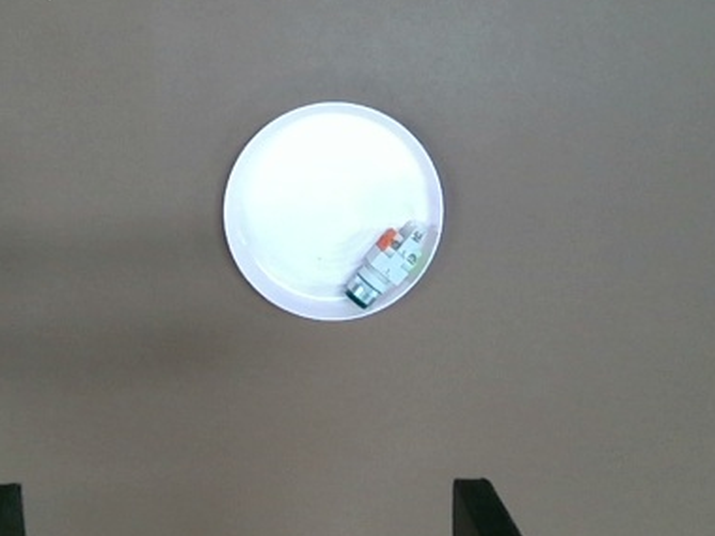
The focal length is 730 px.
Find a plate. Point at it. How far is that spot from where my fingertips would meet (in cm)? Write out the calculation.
Where the fingertips would meet: at (238, 495), depth: about 16.4 cm
Plate: at (333, 172), depth: about 62.0 cm
Forward = object depth - fingertip depth = 62.0 - 16.4 = 45.6 cm
Right of the fingertips: about 5.1 cm
Down from the fingertips: about -10.9 cm
Total distance = sqrt(forward^2 + right^2 + down^2) = sqrt(45.6^2 + 5.1^2 + (-10.9)^2) = 47.2 cm
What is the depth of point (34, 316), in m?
0.639
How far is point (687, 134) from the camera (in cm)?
62.3
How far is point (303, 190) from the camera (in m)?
0.622
